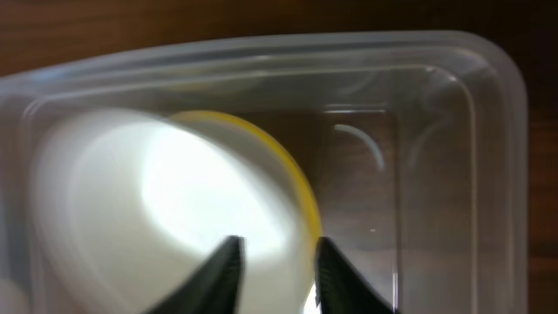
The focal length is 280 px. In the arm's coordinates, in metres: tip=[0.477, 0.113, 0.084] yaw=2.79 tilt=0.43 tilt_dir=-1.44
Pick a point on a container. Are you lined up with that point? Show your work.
Container: at (392, 108)
Going straight down, the gripper lands at: (306, 202)
Error right in the image ≈ 0.052 m
Error up in the image ≈ 0.059 m
Image right, in the arm's axes = (cos(yaw), sin(yaw)) = (cos(2.79), sin(2.79)) = (-0.939, 0.344)
Image up, in the arm's axes = (-sin(yaw), cos(yaw)) = (-0.344, -0.939)
Move = error right · image right + error up · image up = 0.052 · (-0.939, 0.344) + 0.059 · (-0.344, -0.939) = (-0.069, -0.038) m
New position = tip + move = (0.477, 0.113) + (-0.069, -0.038) = (0.408, 0.075) m
Distance to move = √((-0.069)² + (-0.038)²) = 0.079 m
Lined up (within 0.02 m)? 0.079 ≥ 0.02, so no
